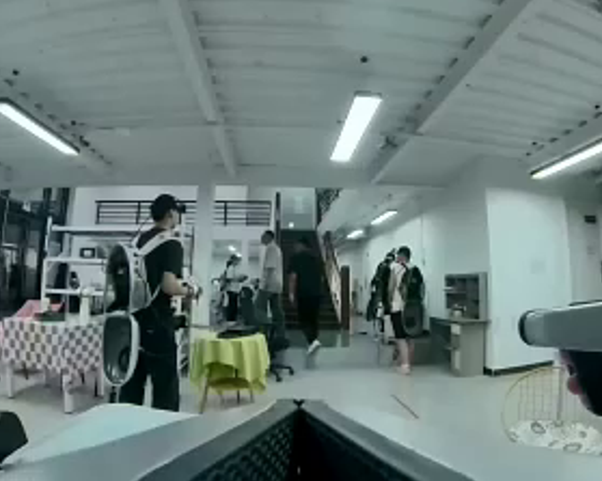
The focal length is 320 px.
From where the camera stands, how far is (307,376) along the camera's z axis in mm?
3934

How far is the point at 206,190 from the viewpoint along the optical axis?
449.7 cm

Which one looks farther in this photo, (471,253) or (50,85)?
(471,253)

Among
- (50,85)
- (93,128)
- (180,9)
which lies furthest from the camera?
(93,128)

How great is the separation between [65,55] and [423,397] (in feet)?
14.67

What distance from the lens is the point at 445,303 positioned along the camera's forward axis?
15.097 ft

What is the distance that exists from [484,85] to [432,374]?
11.058ft

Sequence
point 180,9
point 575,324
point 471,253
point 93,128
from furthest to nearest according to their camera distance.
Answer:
point 471,253
point 93,128
point 180,9
point 575,324

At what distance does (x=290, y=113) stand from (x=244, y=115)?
47.2 cm

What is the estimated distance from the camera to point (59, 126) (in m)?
3.05

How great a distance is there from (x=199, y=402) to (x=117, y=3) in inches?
132.29

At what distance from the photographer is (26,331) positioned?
91.57 inches

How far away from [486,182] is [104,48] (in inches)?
174.53

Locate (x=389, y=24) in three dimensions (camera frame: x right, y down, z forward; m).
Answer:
(0.607, -1.490, 1.955)

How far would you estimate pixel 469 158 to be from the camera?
13.346 feet

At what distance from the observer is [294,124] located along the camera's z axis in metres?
3.33

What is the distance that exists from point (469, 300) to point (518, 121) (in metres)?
2.33

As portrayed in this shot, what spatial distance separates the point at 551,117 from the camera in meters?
2.88

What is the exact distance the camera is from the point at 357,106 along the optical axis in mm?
2265

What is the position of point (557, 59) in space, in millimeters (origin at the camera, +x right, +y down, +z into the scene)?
(2071, -1469, 2012)

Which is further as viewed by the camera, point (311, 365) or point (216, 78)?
point (311, 365)

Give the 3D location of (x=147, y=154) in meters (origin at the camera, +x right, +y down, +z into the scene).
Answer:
(-2.074, -1.171, 4.095)

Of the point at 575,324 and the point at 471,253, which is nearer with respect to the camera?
the point at 575,324
